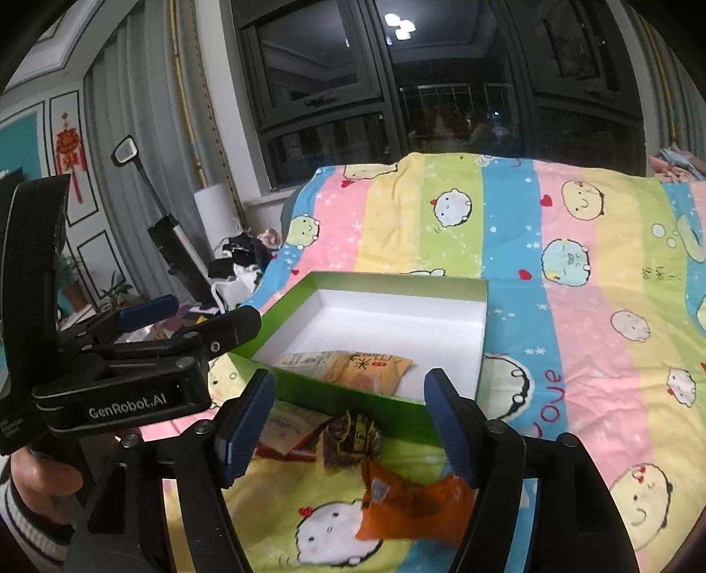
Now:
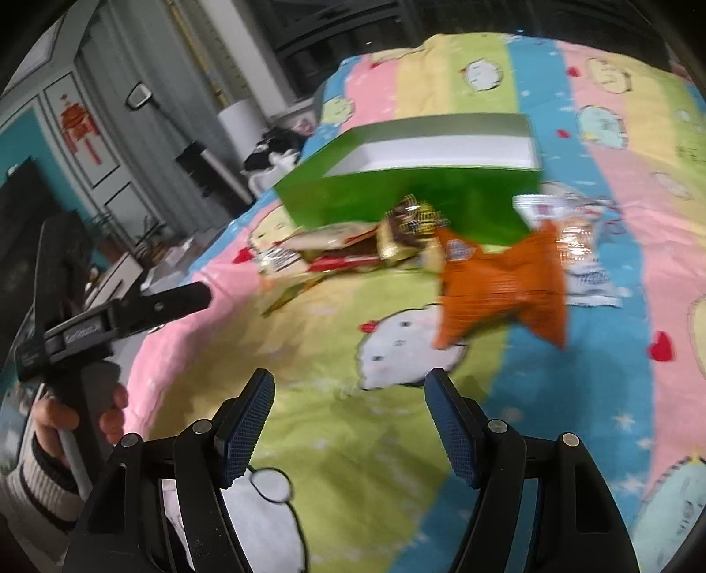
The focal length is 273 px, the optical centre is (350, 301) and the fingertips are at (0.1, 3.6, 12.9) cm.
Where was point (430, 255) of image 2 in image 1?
[359, 471]
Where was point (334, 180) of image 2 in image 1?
[280, 370]
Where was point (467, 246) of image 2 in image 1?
[386, 485]
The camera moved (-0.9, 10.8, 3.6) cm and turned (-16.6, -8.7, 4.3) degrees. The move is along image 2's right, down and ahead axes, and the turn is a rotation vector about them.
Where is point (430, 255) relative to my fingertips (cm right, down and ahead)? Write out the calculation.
Same point in image 1: (359, 471)
Lens distortion: too large to triangulate
Depth ≈ 18.1 cm
Right of the camera ≈ 5.6 cm
Down from the camera ≈ -3.2 cm
From the fingertips = (right, down, depth) - fingertips = (5.6, -3.2, 18.1) - (0.1, 3.6, 12.9) = (5.5, -6.8, 5.2) cm
Would closing now pinch that exact spot? no
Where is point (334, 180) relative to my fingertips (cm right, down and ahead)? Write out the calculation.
Same point in image 1: (280, 370)
Lens distortion: too large to triangulate
Depth ≈ 23.2 cm
Right of the camera ≈ -1.4 cm
Down from the camera ≈ -11.1 cm
From the fingertips = (right, down, depth) - fingertips = (-1.4, -11.1, 23.2) - (0.1, 3.6, 12.9) = (-1.5, -14.7, 10.3) cm
Would closing now pinch that exact spot? no
